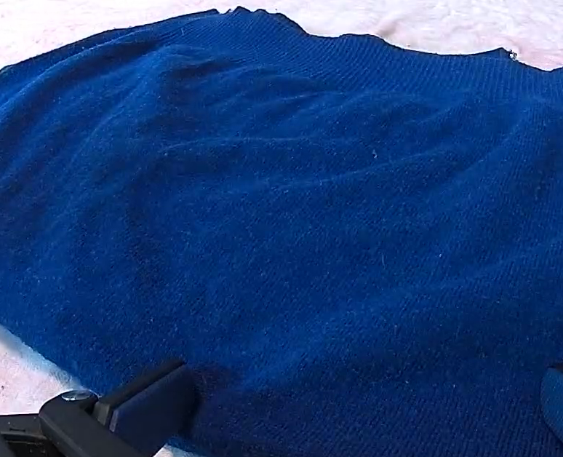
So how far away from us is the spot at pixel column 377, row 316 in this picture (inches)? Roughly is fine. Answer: Roughly 5 inches.
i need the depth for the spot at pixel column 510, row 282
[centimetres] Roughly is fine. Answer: Roughly 14 centimetres.
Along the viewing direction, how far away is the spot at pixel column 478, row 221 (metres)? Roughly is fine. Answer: Roughly 0.16 metres.
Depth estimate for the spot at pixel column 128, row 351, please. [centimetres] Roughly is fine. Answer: Roughly 14 centimetres.
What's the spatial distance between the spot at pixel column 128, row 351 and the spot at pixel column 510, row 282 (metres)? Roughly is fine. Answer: Roughly 0.11 metres.
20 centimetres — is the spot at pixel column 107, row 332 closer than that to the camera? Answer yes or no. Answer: Yes.
